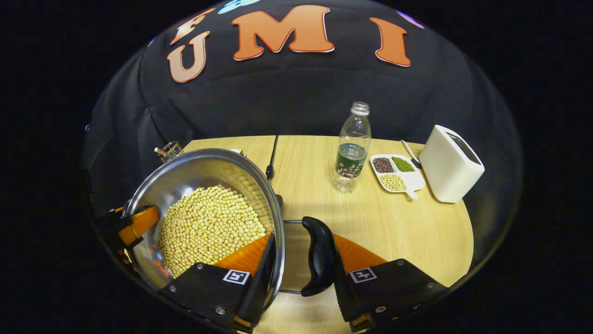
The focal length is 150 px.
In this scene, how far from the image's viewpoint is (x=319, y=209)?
26.8cm

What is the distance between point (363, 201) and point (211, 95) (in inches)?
22.66

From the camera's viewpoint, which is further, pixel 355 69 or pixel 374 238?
pixel 355 69

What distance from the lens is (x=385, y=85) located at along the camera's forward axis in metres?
0.362

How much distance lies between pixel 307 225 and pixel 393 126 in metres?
0.574

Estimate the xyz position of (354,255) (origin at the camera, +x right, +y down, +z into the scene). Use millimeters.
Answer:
(42, 71, 86)

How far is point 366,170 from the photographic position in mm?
346

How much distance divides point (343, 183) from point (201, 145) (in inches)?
21.89

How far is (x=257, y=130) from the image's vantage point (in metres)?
0.517

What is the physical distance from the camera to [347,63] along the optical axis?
0.319m

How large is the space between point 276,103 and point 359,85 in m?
0.287

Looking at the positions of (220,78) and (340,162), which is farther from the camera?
(220,78)

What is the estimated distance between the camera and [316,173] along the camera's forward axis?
35.5 centimetres

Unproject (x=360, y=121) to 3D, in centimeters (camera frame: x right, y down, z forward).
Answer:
(8.4, -7.4, 17.7)

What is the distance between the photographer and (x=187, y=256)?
132 millimetres

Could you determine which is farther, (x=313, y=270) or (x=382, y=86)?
(x=382, y=86)

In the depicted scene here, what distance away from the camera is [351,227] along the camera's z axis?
23.1 cm
